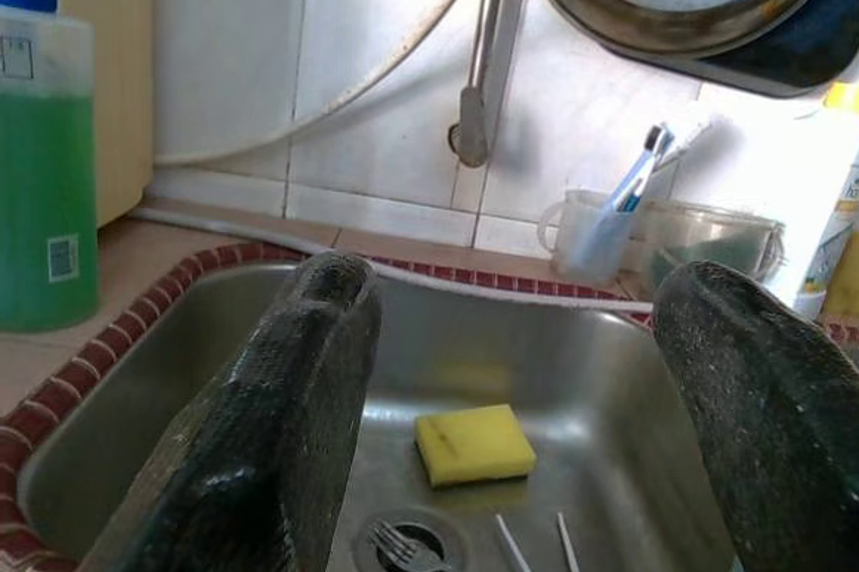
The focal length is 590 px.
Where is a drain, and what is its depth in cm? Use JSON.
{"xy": [432, 531], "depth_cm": 46.4}
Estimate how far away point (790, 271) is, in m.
0.550
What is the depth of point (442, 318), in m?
0.540
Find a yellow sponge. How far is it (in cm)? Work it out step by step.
Position in the image: (475, 444)
Edges: (421, 453), (525, 438)
Span in pixels = √((525 - 421)² + (453 - 438)²) = 105 px
Physical span ≈ 9.6 cm
Distance from the camera = focal length · physical span / span in pixels = 590 · 9.6 / 105 = 53.9 cm
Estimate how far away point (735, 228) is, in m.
0.512
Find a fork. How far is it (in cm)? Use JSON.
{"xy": [408, 555], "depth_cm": 44.0}
